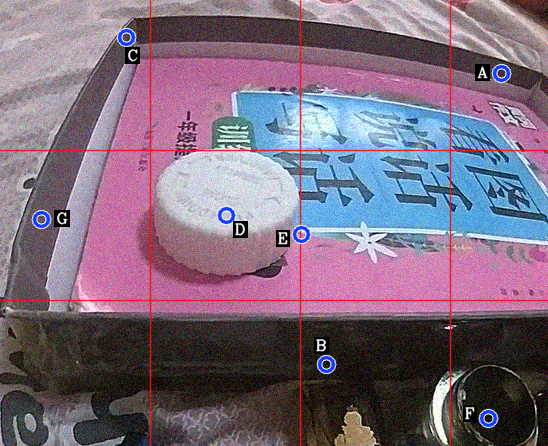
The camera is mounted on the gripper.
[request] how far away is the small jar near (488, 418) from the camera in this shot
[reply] 3.9 inches.
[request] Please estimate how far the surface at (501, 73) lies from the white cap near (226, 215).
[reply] 10.7 inches.
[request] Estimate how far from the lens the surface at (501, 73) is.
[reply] 11.8 inches.
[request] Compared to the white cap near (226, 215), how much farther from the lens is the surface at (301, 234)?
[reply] 0.9 inches.
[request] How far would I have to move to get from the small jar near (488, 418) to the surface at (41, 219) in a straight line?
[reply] 5.5 inches.
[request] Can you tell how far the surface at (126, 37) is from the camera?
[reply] 9.5 inches.
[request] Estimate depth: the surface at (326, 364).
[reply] 4.6 inches.
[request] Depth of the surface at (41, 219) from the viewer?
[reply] 4.9 inches.
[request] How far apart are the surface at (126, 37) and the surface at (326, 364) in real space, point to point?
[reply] 8.7 inches.
